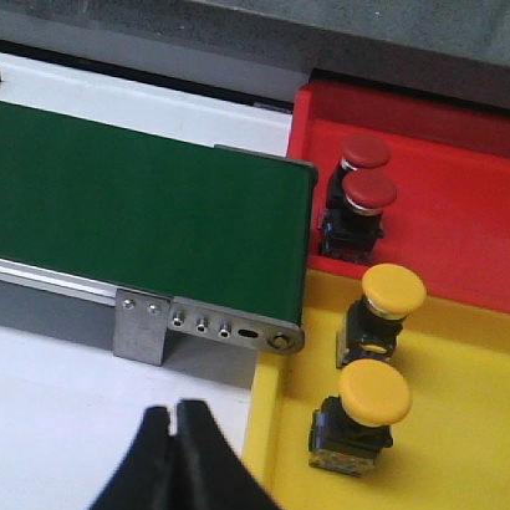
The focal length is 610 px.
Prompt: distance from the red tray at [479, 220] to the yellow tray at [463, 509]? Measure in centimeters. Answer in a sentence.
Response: As the crow flies, the red tray at [479, 220] to the yellow tray at [463, 509] is 27.0 cm.

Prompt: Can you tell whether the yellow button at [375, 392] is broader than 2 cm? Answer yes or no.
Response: yes

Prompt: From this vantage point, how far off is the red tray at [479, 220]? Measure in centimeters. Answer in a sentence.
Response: In camera coordinates, the red tray at [479, 220] has a depth of 53.1 cm.

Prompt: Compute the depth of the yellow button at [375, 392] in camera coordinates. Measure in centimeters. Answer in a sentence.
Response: Seen from the camera, the yellow button at [375, 392] lies at a depth of 31.7 cm.

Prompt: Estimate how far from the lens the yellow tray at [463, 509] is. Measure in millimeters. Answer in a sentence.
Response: The yellow tray at [463, 509] is at a depth of 359 mm.

